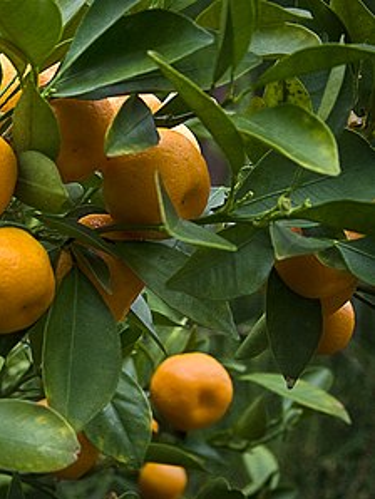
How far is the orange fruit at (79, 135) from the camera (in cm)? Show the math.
Edges: (81, 100), (81, 181)
Physical span ~ 3.2 cm
Span in the image = 181 - 100 = 81 px
Focal length ~ 2500 px
Distance = focal length * physical span / span in the image = 2500 * 3.2 / 81 = 98.8 cm
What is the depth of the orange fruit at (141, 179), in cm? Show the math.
Edges: (102, 176), (210, 176)
Physical span ~ 4.2 cm
Span in the image = 210 - 102 = 108 px
Distance = focal length * physical span / span in the image = 2500 * 4.2 / 108 = 97.2 cm
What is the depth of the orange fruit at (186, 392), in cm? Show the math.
Edges: (150, 392), (233, 392)
Physical span ~ 4.1 cm
Span in the image = 233 - 150 = 83 px
Distance = focal length * physical span / span in the image = 2500 * 4.1 / 83 = 123.5 cm
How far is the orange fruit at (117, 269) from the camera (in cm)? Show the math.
Edges: (85, 215), (123, 319)
Physical span ~ 4.4 cm
Span in the image = sqrt((123 - 85)**2 + (319 - 215)**2) = 111 px
Distance = focal length * physical span / span in the image = 2500 * 4.4 / 111 = 99.1 cm
